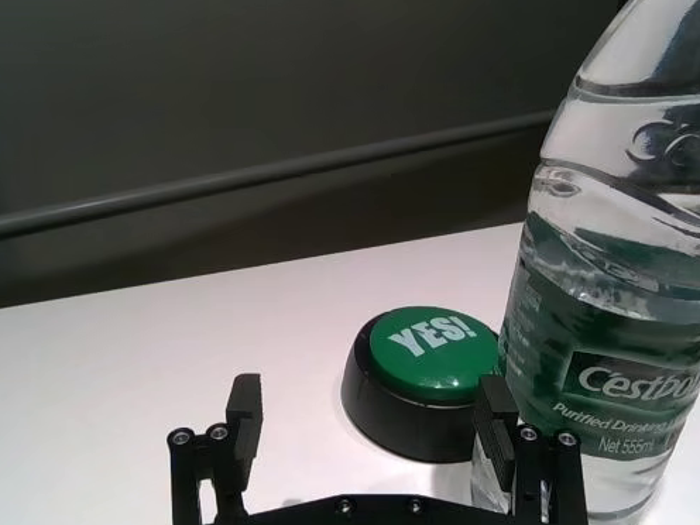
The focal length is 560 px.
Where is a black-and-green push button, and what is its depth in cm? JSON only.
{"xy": [419, 360], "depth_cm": 26.1}
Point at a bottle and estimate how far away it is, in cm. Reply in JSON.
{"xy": [658, 191], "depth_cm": 12.8}
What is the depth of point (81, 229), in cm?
81.1
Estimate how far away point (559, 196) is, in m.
0.14
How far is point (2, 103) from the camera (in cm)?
67.8
